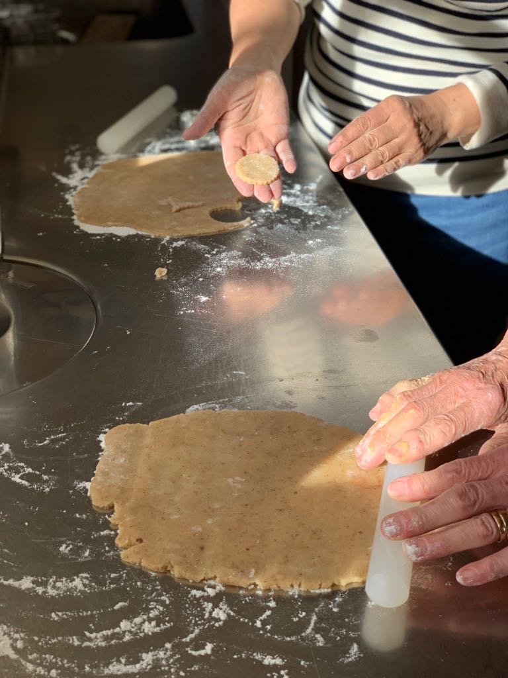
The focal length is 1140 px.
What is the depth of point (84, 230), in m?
1.272
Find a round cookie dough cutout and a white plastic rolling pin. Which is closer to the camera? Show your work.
Round cookie dough cutout: at (257, 169), depth ≈ 125.1 cm
White plastic rolling pin: at (388, 549), depth ≈ 88.8 cm
Depths: 88.8 < 125.1
Closer to the camera: white plastic rolling pin
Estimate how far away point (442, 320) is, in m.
1.507
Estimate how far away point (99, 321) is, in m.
1.129
